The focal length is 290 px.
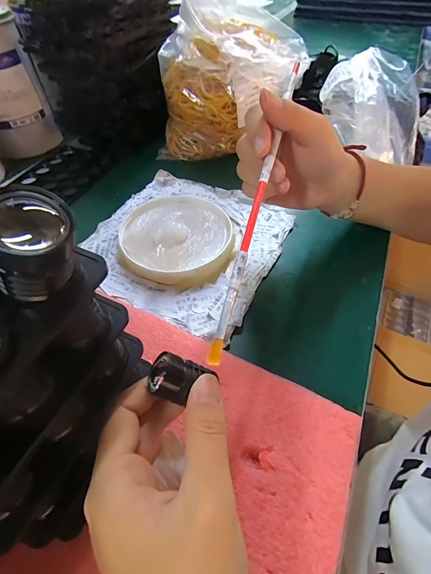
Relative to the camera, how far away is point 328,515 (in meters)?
0.170

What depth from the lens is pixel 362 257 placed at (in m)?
0.316

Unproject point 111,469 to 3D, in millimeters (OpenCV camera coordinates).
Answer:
(-46, 81, 127)

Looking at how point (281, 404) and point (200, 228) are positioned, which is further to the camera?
point (200, 228)

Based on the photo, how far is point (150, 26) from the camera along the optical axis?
0.375 metres

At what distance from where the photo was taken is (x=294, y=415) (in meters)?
0.205

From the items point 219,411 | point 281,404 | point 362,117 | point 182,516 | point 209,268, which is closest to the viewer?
point 182,516

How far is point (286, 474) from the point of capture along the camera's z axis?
18.3 centimetres

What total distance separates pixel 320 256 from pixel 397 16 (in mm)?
1107

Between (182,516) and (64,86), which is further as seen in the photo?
(64,86)

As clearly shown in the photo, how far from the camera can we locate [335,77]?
418mm

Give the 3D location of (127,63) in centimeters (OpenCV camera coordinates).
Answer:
(-11.4, -29.2, 37.5)

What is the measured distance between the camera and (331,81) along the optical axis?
0.421m

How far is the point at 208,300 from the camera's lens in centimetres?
27.2

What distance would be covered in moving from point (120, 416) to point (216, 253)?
0.185m

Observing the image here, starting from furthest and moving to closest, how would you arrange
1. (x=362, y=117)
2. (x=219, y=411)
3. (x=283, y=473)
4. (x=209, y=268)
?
(x=362, y=117) → (x=209, y=268) → (x=283, y=473) → (x=219, y=411)

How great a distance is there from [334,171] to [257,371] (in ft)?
0.572

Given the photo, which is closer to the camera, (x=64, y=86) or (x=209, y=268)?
(x=209, y=268)

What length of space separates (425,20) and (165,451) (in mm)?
1375

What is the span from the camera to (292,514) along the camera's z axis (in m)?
0.171

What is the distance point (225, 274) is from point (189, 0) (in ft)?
1.039

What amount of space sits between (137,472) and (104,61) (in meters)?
0.442

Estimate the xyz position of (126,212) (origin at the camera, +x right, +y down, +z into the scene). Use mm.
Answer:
(-109, -91, 352)
